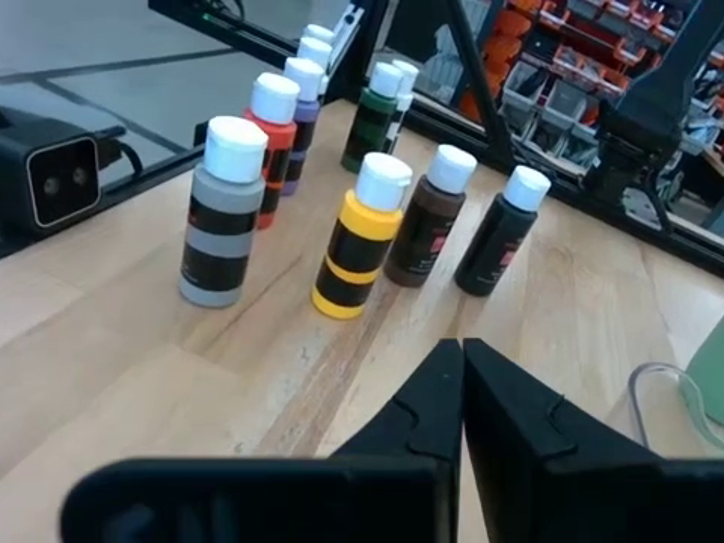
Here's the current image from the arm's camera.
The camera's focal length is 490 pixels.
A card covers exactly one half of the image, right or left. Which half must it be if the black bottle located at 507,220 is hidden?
right
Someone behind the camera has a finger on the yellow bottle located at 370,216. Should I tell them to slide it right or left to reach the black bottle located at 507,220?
right
